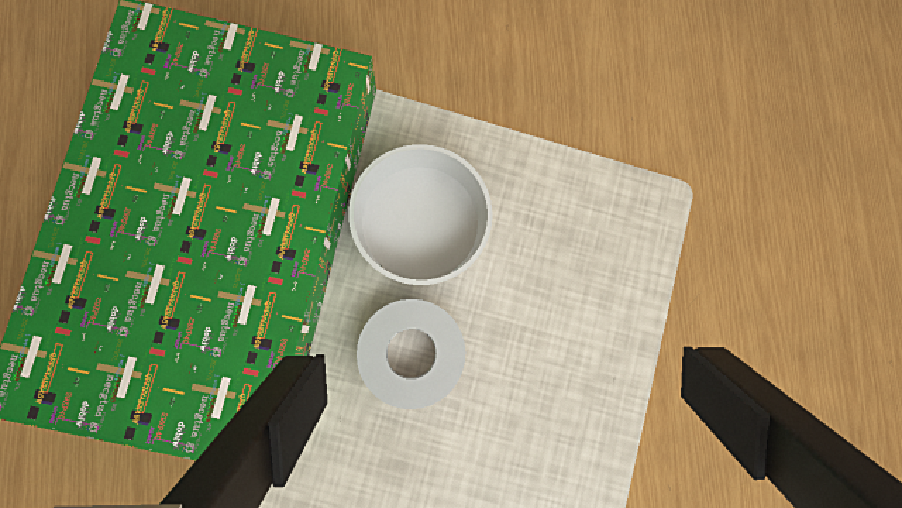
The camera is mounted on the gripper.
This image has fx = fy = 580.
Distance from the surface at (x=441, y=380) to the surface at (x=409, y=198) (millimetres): 125
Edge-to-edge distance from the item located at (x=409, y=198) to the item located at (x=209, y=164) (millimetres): 6
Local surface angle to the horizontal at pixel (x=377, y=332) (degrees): 0
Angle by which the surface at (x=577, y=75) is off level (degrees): 0
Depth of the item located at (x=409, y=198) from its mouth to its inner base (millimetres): 29
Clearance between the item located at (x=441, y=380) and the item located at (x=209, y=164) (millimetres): 31
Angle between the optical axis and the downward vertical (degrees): 10
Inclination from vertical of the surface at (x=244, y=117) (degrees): 90
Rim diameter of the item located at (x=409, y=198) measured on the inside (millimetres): 85
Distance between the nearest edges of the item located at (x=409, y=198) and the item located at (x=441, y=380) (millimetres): 9
